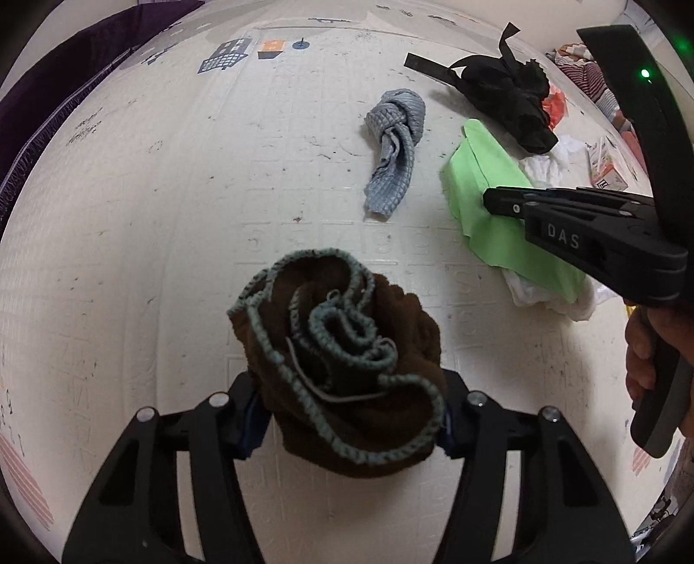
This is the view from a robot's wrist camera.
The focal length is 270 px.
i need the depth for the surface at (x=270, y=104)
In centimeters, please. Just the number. 17.8
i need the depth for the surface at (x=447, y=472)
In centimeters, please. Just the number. 10.8
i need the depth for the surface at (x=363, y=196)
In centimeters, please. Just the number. 15.7
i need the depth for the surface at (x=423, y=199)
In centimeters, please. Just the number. 16.3
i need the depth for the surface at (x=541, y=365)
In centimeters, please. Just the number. 13.4
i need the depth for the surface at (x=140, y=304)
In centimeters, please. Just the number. 11.6
